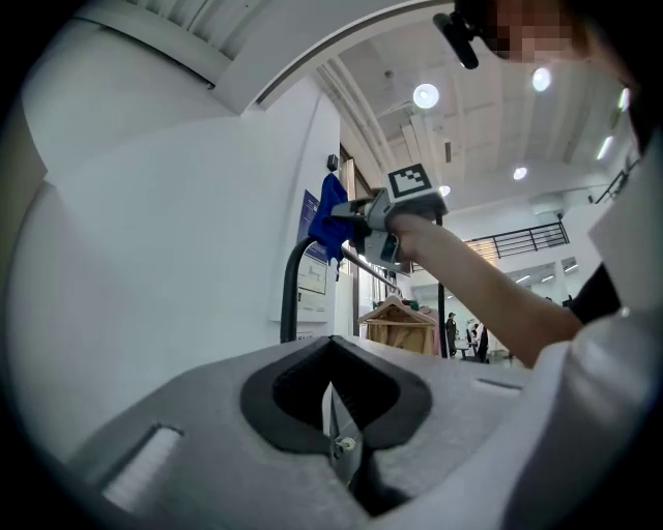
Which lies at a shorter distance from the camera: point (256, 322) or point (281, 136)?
point (256, 322)
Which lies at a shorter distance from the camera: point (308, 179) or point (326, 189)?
point (326, 189)
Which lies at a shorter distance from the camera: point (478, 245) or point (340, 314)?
point (340, 314)
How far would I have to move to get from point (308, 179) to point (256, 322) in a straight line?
100.8 centimetres
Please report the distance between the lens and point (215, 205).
54.5 centimetres
